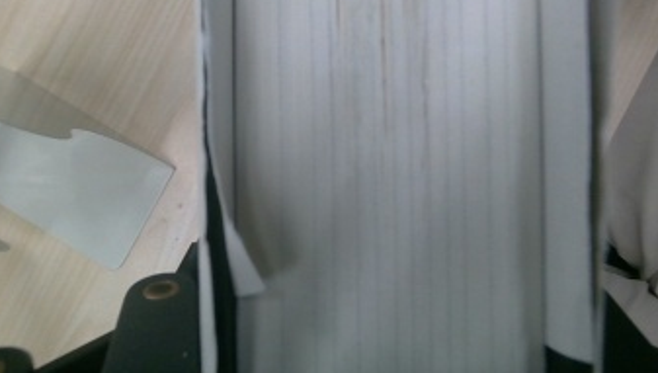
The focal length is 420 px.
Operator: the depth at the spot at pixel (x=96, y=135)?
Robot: approximately 0.281 m
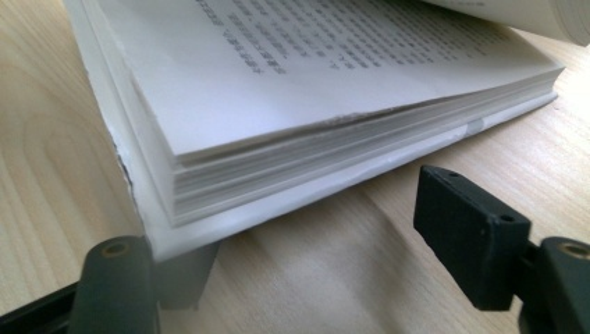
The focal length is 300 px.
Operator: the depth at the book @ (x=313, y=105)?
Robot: approximately 0.090 m
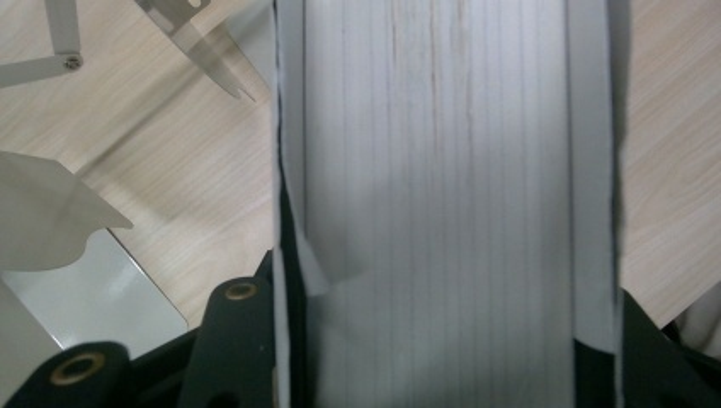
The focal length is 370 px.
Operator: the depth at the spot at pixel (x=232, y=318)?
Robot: approximately 0.067 m
